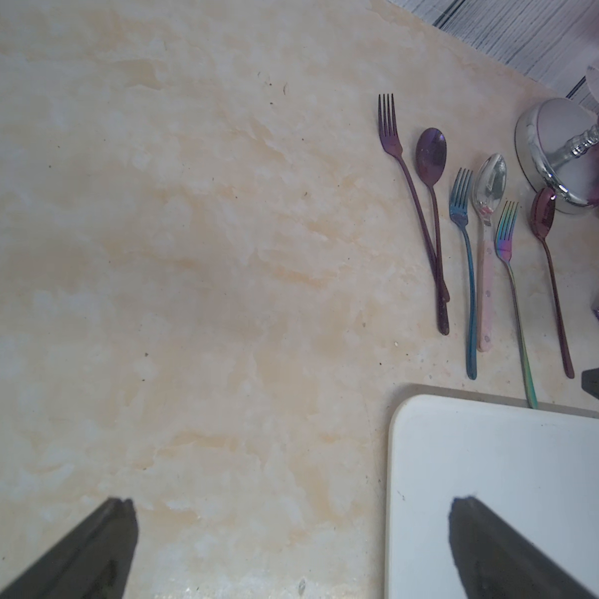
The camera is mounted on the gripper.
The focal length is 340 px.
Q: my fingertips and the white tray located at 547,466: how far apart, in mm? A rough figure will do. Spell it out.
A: three hundred sixty-three millimetres
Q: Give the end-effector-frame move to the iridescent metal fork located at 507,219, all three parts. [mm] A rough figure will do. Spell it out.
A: two hundred sixty millimetres to the right, two millimetres up, three hundred sixteen millimetres forward
